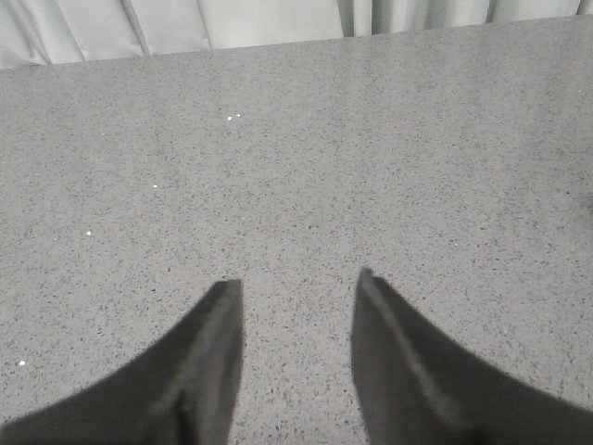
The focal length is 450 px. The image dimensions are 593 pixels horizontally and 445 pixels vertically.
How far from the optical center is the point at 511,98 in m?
0.538

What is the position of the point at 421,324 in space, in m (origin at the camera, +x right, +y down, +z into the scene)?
(0.025, 0.025, 0.091)

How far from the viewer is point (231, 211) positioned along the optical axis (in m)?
0.433

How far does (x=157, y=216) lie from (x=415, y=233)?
0.240m

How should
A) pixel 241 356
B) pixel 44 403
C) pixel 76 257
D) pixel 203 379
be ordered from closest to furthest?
1. pixel 203 379
2. pixel 241 356
3. pixel 44 403
4. pixel 76 257

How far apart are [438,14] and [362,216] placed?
433 mm

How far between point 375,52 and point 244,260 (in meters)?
0.391

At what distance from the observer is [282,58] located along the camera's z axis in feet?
2.098

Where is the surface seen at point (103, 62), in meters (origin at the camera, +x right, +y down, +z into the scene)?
(-0.280, -0.201, 0.662)

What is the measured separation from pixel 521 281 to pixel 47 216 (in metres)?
0.428

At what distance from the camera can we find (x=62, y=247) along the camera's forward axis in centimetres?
41.3

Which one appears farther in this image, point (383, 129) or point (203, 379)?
point (383, 129)

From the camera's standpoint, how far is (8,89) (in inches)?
24.59

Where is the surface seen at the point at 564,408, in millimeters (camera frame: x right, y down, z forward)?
(38, 29, 64)

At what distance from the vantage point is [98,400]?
6.7 cm

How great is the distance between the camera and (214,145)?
0.510 metres

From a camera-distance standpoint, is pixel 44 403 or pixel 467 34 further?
pixel 467 34

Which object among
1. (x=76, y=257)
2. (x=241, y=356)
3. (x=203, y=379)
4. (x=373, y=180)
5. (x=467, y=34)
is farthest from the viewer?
(x=467, y=34)

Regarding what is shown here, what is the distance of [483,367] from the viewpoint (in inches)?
3.02

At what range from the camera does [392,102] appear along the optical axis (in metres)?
0.548

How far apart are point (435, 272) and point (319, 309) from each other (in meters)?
0.101

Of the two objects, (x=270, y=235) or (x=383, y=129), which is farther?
(x=383, y=129)

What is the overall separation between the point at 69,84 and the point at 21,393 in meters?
0.438
